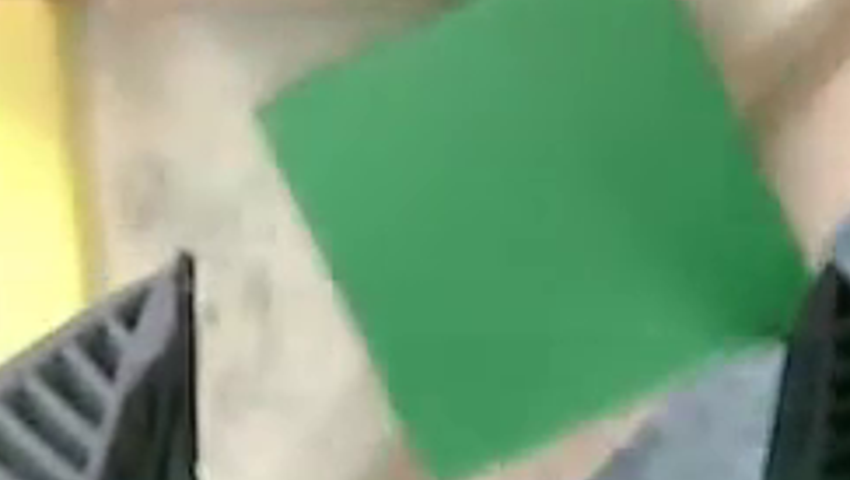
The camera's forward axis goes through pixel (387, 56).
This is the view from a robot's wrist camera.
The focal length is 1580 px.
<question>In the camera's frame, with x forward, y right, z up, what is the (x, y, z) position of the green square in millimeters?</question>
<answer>(129, 13, -13)</answer>
